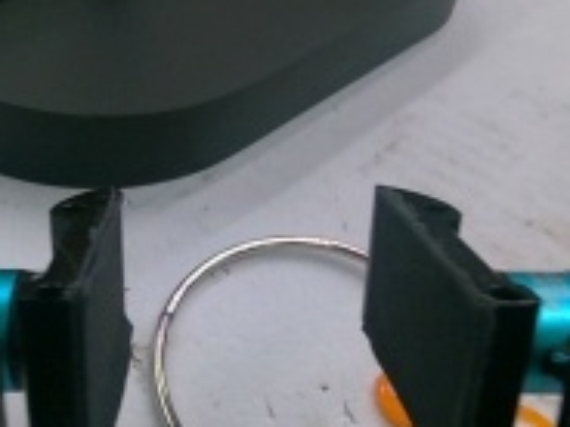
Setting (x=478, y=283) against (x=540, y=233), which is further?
(x=540, y=233)

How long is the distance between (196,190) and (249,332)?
2.28 inches

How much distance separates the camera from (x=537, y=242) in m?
0.24

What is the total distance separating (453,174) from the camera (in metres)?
0.26

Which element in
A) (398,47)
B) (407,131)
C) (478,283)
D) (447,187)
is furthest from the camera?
(398,47)

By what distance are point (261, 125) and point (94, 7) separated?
0.11 meters

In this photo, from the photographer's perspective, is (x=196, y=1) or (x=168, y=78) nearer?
(x=168, y=78)

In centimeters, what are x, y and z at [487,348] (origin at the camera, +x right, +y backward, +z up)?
(2.3, -8.1, -1.6)

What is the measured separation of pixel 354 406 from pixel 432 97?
158 millimetres

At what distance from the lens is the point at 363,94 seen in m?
0.28

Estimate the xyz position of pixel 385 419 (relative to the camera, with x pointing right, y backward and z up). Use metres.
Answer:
(0.025, -0.178, -0.054)

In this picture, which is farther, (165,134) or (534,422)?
(165,134)

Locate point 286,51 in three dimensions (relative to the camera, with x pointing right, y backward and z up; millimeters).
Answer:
(-1, -296, 70)

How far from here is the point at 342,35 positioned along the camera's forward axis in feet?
0.84

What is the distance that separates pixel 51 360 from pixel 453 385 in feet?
0.16

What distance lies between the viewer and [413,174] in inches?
9.99

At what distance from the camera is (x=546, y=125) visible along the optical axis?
11.62 inches

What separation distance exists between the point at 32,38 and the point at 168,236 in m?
0.12

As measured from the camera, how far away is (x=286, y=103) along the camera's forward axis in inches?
9.89

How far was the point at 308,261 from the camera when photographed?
21.2 cm

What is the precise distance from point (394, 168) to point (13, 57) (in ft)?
0.50

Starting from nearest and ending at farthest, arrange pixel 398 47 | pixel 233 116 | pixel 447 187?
pixel 233 116
pixel 447 187
pixel 398 47

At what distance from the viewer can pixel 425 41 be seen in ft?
1.07
